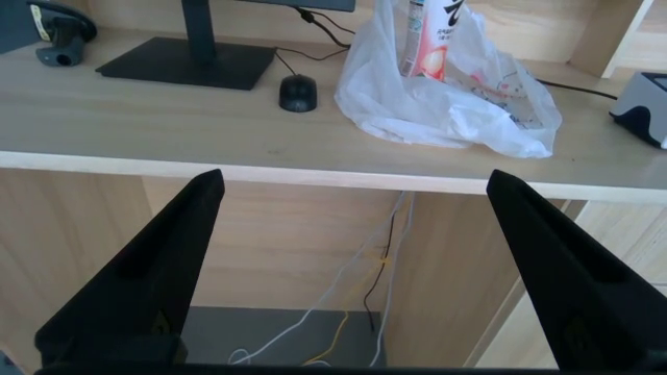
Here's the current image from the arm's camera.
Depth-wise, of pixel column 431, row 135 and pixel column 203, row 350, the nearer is pixel column 431, row 135.
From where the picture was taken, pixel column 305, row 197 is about 39 inches away.
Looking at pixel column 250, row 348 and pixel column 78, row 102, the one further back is pixel column 250, row 348.
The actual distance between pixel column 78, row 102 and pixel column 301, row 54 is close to 15 inches.
